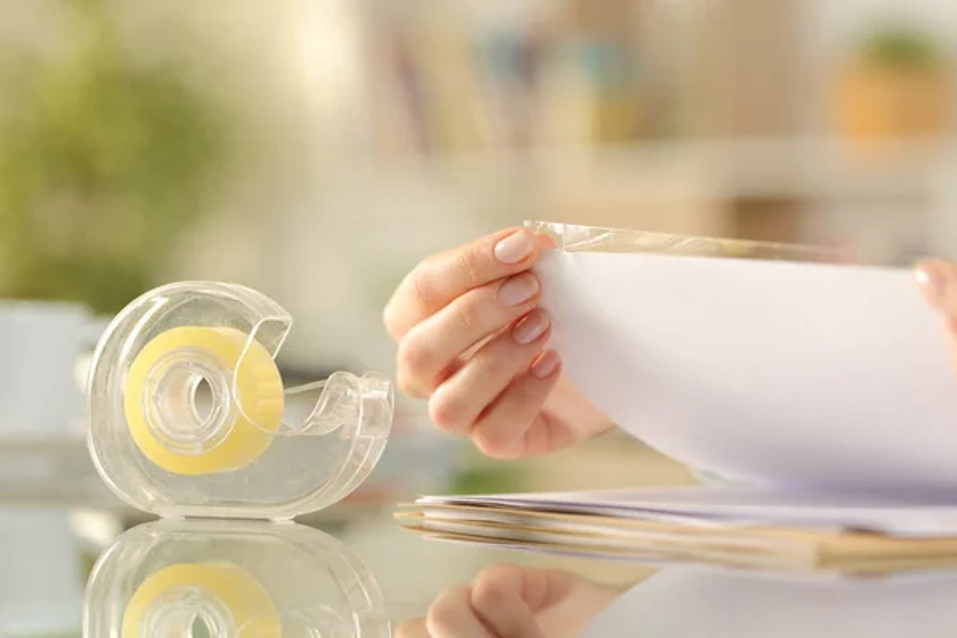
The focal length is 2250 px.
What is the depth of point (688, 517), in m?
0.62
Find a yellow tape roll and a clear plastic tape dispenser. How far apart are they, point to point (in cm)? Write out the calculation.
Yellow tape roll: at (235, 423), depth ≈ 68.8 cm
Clear plastic tape dispenser: at (225, 410), depth ≈ 68.9 cm
Difference across the image ≈ 0.5 cm
Depth difference = 68.9 − 68.8 = 0.1 cm
Straight-line distance = √(difference across the image² + depth difference²) = √(0.5² + 0.1²) = 0.5 cm
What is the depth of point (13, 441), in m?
0.95
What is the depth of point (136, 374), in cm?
69.7
